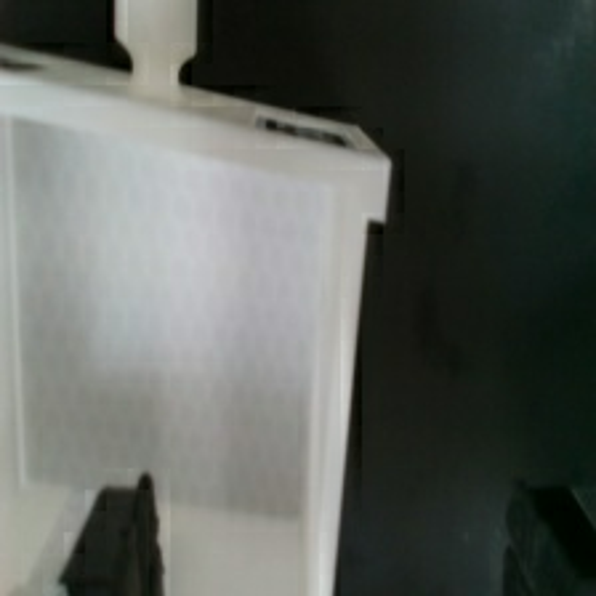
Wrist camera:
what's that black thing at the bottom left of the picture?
looks like a gripper finger
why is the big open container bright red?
it isn't red, it's white
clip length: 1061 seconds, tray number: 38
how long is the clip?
1061 seconds
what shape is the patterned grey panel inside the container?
it's roughly a rectangle, a bit slanted from the camera angle.
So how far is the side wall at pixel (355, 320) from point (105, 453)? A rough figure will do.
around 4 inches
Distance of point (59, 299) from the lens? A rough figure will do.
around 5 inches
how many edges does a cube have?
a cube has 12 edges.
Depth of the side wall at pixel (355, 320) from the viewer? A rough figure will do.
around 4 inches
